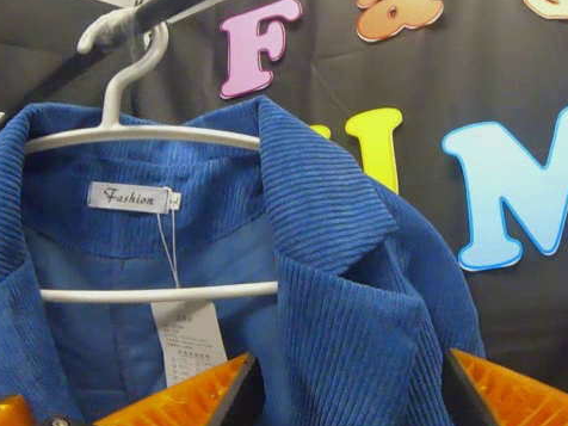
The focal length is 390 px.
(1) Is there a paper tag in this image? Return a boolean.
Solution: True
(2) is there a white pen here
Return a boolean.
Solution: False
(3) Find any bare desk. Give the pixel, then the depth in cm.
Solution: No bare desk in this image
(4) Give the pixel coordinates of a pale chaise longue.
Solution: Not found
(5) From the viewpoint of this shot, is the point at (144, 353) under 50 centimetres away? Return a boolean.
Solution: True
